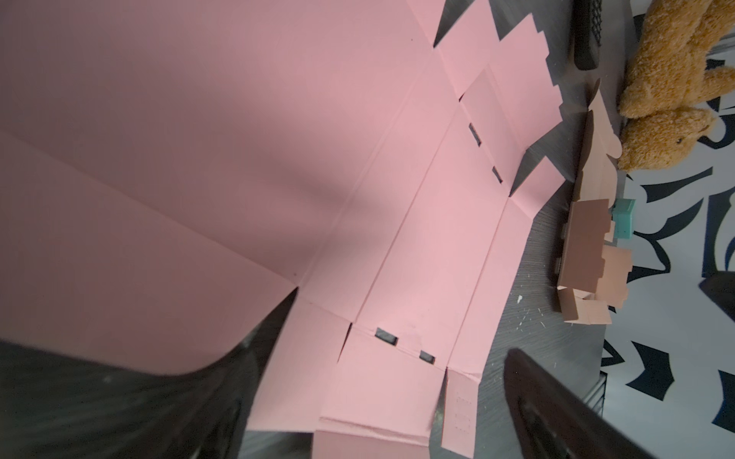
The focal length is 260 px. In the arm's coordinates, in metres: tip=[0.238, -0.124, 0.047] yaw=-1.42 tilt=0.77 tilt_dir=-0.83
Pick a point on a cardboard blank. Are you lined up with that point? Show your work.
Cardboard blank: at (302, 360)
Going straight down, the gripper lands at: (323, 327)
Offset right in the image: about -0.011 m
Offset up in the image: about -0.012 m
Image right, in the arm's axes = (cos(yaw), sin(yaw)) = (cos(-1.42), sin(-1.42)) = (0.150, -0.989)
Image up, in the arm's axes = (-sin(yaw), cos(yaw)) = (0.989, 0.150)
Move = offset right * image right + offset up * image up = -0.011 * (0.150, -0.989) + (-0.012) * (0.989, 0.150) = (-0.014, 0.009) m
Target = tip + move = (0.238, -0.124) + (-0.014, 0.009) = (0.224, -0.115) m
Length of the move = sqrt((-0.014)^2 + 0.009^2) = 0.017 m
Lined up (within 0.02 m)? 0.017 < 0.02, so yes
